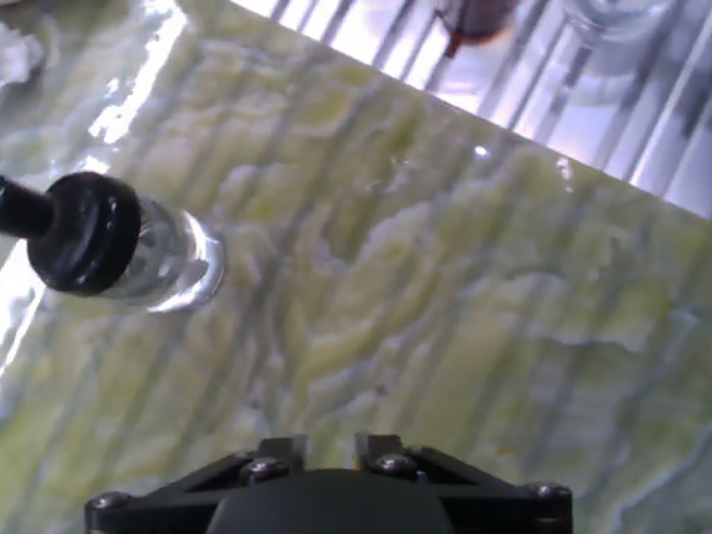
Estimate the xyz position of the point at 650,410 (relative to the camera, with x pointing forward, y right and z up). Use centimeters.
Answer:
(43.7, 18.9, -9.2)

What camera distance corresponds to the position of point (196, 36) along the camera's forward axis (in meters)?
0.433

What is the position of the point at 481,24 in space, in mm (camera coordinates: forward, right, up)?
(439, 82, 158)

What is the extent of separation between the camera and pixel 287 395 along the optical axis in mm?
431

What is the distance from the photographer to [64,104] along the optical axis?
1.409 ft

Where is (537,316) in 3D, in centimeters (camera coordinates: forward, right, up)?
(43.6, 11.7, -3.2)

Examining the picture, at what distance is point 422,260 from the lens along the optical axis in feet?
1.426

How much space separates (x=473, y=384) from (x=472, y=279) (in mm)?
68

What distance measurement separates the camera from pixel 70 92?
430 mm

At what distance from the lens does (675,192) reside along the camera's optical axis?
17.42 inches

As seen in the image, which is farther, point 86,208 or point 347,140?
point 347,140

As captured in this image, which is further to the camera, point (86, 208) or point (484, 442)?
point (484, 442)

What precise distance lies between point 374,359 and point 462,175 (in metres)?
0.132

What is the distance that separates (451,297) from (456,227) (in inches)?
1.78

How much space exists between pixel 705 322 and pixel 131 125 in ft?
1.285

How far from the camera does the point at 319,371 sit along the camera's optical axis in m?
0.432

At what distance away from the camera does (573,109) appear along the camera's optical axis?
17.38 inches

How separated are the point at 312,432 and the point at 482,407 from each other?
0.364ft

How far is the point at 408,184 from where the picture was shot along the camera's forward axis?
43.5 centimetres

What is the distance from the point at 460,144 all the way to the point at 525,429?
18.8cm

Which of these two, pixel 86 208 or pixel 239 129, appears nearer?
pixel 86 208
